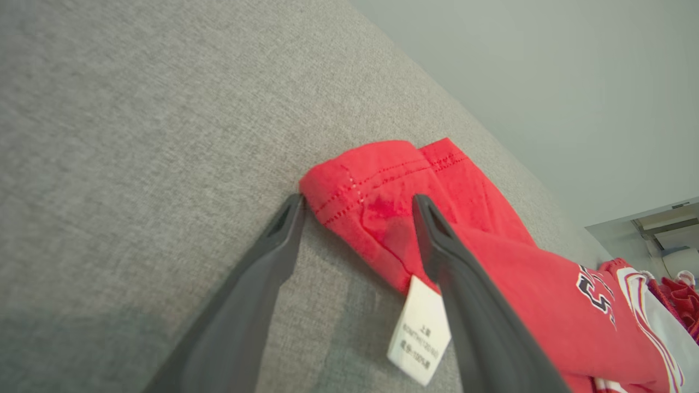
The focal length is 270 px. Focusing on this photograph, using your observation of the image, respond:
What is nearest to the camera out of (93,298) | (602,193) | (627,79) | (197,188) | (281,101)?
(93,298)

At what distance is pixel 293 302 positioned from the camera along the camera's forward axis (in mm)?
87

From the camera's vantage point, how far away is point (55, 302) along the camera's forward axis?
58mm

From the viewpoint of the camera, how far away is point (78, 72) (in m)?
0.078

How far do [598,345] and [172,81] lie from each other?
0.891ft

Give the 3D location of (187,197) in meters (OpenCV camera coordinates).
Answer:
(-0.049, 0.003, 0.082)

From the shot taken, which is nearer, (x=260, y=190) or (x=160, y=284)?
(x=160, y=284)

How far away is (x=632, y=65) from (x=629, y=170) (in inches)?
10.10

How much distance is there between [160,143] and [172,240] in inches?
1.24

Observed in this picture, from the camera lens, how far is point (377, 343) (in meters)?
0.098

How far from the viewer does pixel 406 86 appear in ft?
0.650

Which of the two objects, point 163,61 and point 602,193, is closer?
point 163,61

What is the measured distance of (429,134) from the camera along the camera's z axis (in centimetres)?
18.4

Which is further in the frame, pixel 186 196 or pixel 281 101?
pixel 281 101

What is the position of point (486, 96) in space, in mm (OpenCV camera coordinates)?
(278, -185, 534)

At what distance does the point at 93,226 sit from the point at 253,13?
11.9cm

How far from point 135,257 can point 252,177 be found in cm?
4.1

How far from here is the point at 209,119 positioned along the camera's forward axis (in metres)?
0.096

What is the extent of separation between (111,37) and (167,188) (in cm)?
5.9

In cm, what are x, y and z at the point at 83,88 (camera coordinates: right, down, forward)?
(-8.0, -3.0, 7.7)

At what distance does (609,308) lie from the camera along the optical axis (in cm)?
20.3

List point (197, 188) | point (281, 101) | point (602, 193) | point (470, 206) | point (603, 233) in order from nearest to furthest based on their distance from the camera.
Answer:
point (197, 188) → point (281, 101) → point (470, 206) → point (602, 193) → point (603, 233)

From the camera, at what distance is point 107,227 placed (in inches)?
2.69
